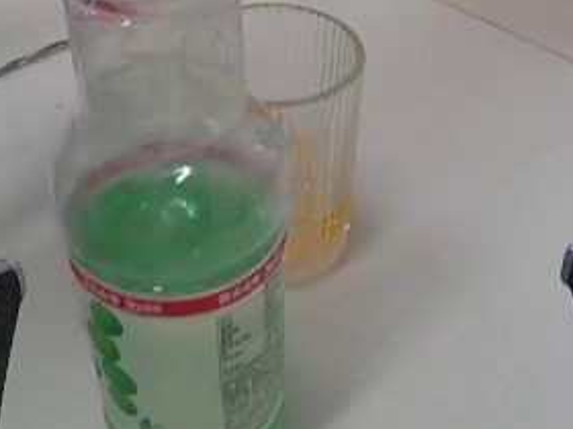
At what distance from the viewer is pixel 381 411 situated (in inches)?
11.29

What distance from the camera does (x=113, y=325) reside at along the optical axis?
206mm

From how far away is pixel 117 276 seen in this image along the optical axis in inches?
7.62

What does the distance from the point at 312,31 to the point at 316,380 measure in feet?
0.427

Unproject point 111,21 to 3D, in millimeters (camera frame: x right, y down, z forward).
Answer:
(-35, -38, 157)

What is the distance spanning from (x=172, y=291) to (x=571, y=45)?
34.3 centimetres

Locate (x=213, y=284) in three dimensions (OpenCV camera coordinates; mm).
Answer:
(-18, 18, 198)

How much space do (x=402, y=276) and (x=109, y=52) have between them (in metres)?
0.199

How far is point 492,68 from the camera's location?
445mm

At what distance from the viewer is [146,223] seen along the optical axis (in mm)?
188

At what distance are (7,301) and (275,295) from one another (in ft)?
0.436

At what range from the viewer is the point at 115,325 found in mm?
205

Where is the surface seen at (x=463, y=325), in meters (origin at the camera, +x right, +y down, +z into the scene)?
(0.067, 0.043, 0.317)

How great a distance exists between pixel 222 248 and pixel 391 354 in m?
0.131

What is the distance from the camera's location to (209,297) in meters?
0.200

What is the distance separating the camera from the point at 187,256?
0.192m

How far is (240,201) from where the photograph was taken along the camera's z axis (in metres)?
0.195

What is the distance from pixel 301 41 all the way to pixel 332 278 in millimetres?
96

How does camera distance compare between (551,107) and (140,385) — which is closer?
(140,385)
